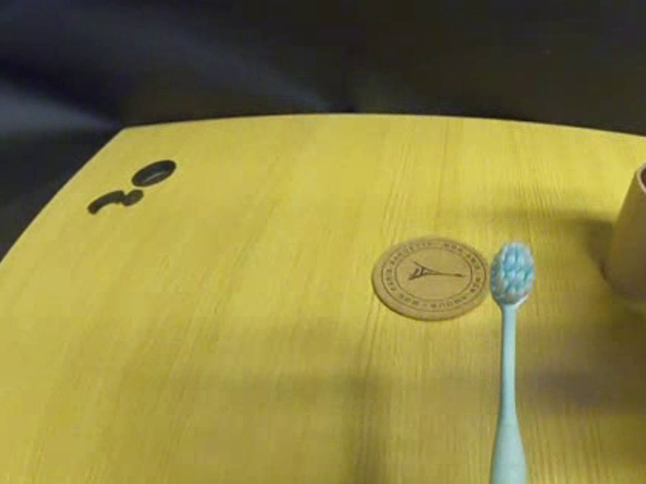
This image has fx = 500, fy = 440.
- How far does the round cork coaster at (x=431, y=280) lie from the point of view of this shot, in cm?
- 36.2 cm.
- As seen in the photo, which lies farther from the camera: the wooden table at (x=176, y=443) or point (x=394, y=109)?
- Point (x=394, y=109).
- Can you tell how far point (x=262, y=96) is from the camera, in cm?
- 59.0 cm.
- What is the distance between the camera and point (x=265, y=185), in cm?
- 50.4 cm.
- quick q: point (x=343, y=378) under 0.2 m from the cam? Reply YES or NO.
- NO.
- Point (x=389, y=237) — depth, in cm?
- 41.3 cm.
